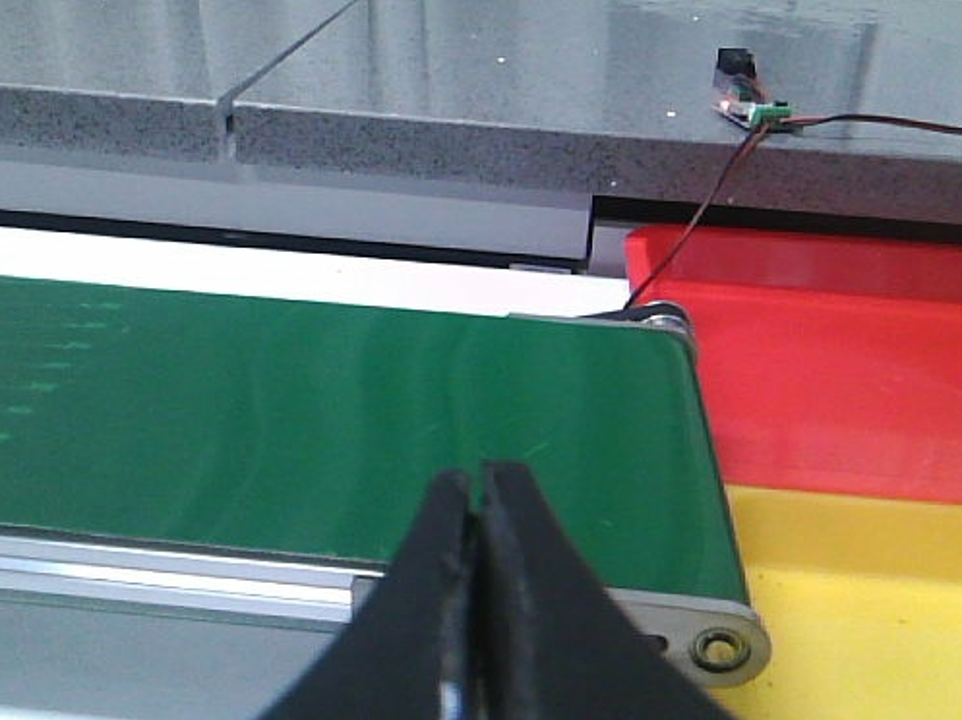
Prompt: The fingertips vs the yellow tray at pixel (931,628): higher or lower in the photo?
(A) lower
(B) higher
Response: B

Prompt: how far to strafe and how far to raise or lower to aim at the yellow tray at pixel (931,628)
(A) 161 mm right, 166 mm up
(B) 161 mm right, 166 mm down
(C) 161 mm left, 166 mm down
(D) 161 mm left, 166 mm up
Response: B

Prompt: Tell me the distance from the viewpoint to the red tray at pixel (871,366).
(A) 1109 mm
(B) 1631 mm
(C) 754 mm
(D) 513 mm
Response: D

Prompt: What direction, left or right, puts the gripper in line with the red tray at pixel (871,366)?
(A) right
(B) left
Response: A

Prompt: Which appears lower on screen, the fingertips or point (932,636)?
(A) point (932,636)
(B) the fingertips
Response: A

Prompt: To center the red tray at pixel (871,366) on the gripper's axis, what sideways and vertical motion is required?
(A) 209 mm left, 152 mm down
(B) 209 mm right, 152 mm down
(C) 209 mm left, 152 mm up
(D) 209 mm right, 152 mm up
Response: B

